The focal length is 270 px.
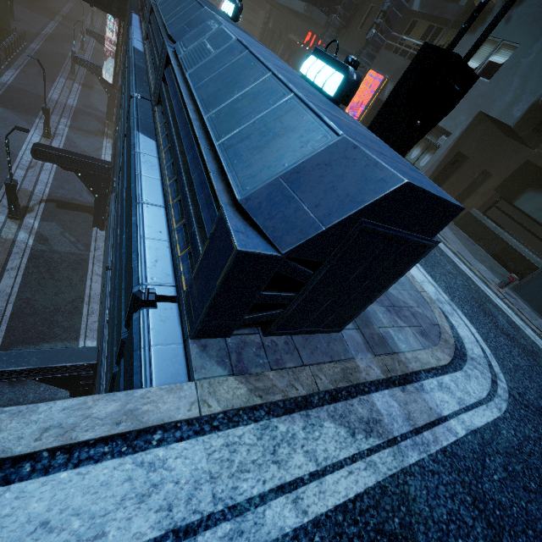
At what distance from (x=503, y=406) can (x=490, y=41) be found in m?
14.9

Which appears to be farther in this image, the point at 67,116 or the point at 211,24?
the point at 67,116

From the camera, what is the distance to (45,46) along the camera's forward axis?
34.9m

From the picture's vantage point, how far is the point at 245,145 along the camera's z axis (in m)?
2.45

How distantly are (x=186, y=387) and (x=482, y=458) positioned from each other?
3604mm

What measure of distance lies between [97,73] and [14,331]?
85.7 ft

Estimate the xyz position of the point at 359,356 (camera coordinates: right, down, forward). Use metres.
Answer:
(1.13, 1.09, 3.47)

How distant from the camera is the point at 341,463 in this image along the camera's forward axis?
7.83 ft

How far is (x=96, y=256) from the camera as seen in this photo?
17031 mm

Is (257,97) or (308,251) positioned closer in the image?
(308,251)

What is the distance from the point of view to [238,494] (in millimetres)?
1888

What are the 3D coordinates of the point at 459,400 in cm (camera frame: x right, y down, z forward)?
(265, 182, 381)

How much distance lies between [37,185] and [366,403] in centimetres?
2449

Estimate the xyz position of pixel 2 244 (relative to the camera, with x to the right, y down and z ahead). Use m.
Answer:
(-14.63, -1.45, 14.75)

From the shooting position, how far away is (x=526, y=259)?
10.9 m

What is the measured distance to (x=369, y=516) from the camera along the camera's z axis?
2.19 meters

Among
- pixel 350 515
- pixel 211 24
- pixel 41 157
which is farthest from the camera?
pixel 41 157

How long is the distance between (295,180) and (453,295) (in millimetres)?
6303

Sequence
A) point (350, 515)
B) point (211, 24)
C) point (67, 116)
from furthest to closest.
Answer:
1. point (67, 116)
2. point (211, 24)
3. point (350, 515)

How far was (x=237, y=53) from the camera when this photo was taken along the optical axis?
11.8 feet

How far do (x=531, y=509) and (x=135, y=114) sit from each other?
870 centimetres

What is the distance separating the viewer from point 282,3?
2019cm

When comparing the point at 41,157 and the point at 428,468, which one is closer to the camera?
the point at 428,468
